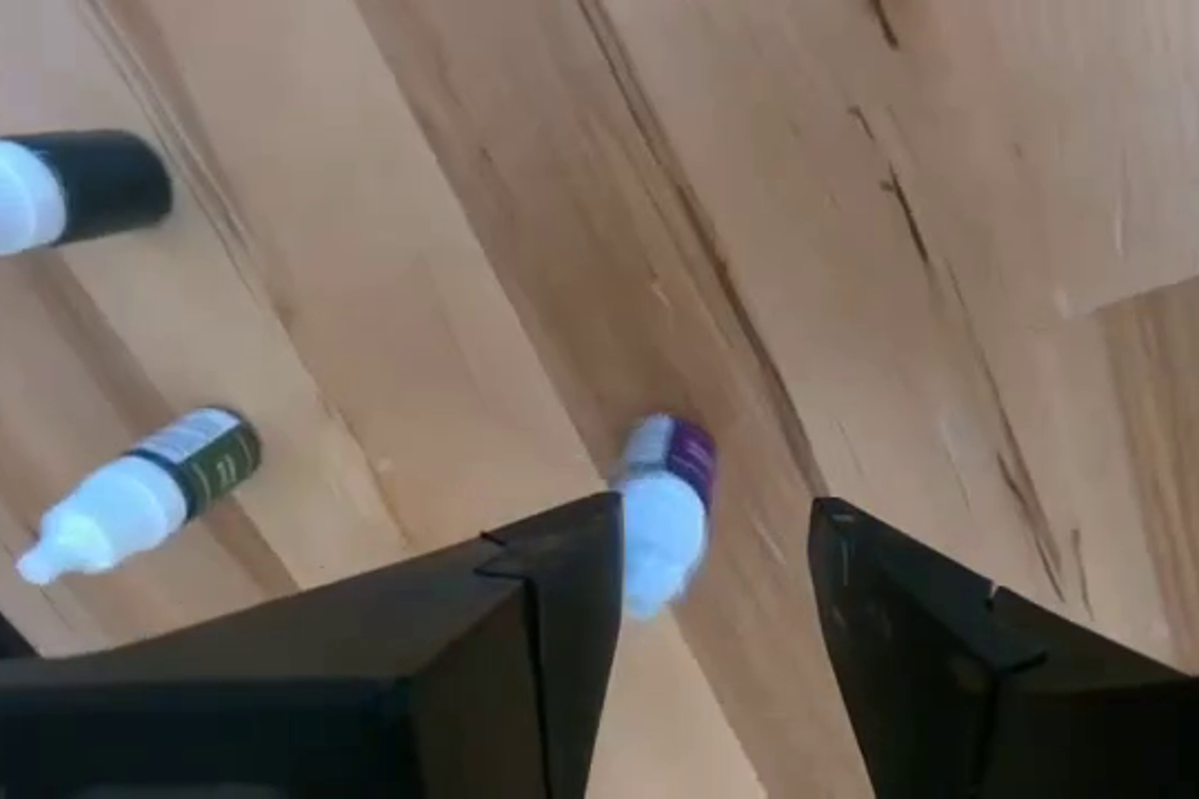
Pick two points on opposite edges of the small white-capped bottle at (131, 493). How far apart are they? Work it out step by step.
Real span ≈ 1.8 cm
Edges: (111, 463), (163, 540)
Apparent span = √((163 - 111)² + (540 - 463)²) = 93 px
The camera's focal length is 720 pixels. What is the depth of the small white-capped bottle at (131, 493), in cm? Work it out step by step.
Distance from the camera = focal length · real span / apparent span = 720 · 1.8 / 93 = 13.9 cm
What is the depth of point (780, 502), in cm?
15.1
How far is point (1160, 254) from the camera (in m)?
0.122
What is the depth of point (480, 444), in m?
0.157
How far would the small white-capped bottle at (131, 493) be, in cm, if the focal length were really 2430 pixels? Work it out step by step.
Distance from the camera = focal length · real span / apparent span = 2430 · 1.8 / 93 = 47.0 cm
